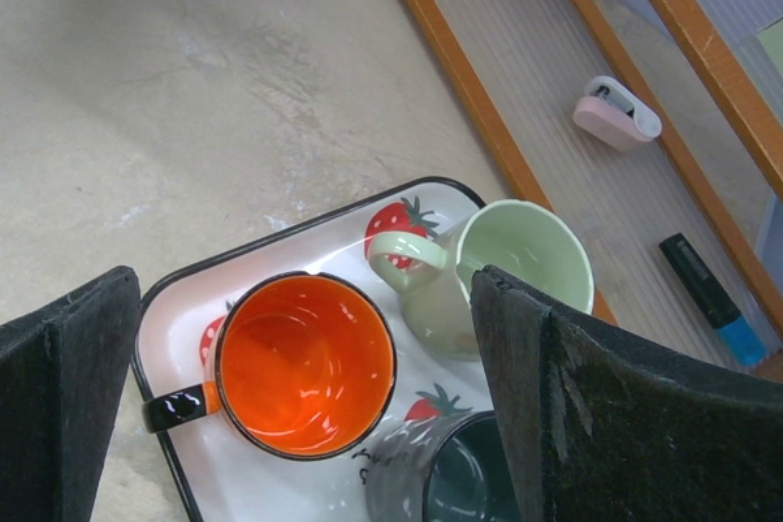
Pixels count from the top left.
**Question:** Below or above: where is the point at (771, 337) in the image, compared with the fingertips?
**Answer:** Below

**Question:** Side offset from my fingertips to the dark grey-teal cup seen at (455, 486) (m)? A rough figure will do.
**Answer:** 0.09 m right

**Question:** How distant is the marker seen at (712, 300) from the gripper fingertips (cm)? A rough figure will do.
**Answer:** 41 cm

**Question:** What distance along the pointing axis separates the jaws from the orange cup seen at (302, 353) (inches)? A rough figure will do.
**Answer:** 3 in

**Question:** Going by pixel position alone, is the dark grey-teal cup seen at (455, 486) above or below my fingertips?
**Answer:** Below

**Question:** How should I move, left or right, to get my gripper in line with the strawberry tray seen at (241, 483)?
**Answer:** Left

